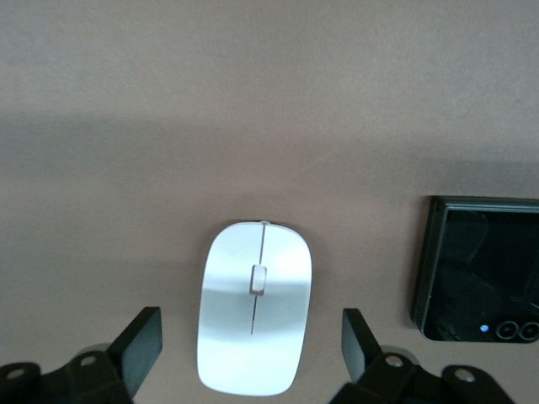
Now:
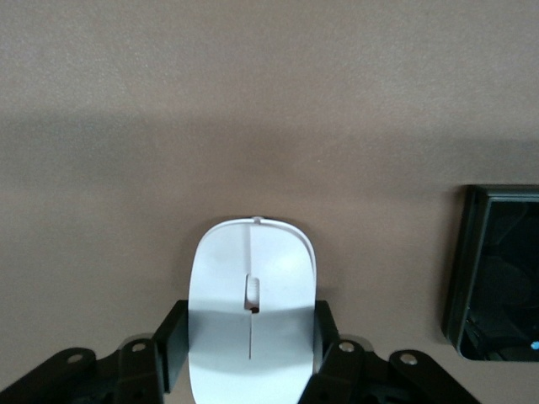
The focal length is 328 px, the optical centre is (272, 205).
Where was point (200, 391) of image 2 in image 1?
[206, 366]
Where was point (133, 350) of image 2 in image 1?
on the gripper
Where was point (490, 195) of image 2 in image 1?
[447, 205]
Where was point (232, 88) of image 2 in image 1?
[240, 112]
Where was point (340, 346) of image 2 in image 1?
on the gripper
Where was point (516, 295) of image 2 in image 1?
[469, 286]
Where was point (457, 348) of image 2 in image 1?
[421, 331]
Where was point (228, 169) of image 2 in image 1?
[235, 178]
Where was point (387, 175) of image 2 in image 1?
[366, 186]
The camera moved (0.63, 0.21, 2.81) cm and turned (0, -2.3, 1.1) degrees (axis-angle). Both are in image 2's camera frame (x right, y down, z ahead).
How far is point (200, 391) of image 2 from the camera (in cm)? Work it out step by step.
Match in image 1: (206, 366)
Lens distortion: small
With the camera's turn undone = (206, 366) rotated by (0, 2.3, -1.1) degrees = (223, 366)
Disparity in y = 366 − 391 = -25 px
Pixels from centre = 366 − 205 = 161 px
Depth = (focal length × move down − pixels from centre × move ahead) / disparity = (328 × 0.21 − 161 × 2.81) / (-25) = (68.88 − 452.41) / (-25) = -383.53 / (-25) = 15.3 cm
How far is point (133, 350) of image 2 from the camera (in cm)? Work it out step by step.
Match in image 1: it moves with the camera, so can't triangulate
Depth by eye ≈ 11.3 cm
